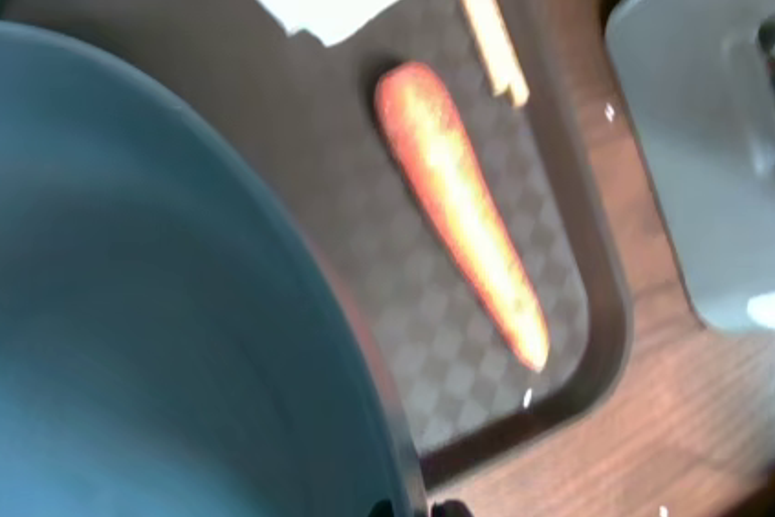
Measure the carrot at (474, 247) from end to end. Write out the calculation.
Physical size ≈ 13.1 cm
Opposite edges: (398, 68), (524, 363)
Size in pixels = √((524 − 398)² + (363 − 68)²) = 321 px
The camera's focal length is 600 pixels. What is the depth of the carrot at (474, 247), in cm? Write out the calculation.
Distance = focal length × physical size / size in pixels = 600 × 13.1 / 321 = 24.5 cm
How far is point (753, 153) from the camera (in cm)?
25.1
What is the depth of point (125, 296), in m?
0.12
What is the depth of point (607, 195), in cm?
29.6
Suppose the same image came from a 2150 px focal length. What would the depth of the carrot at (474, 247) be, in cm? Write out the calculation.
Distance = focal length × physical size / size in pixels = 2150 × 13.1 / 321 = 87.7 cm
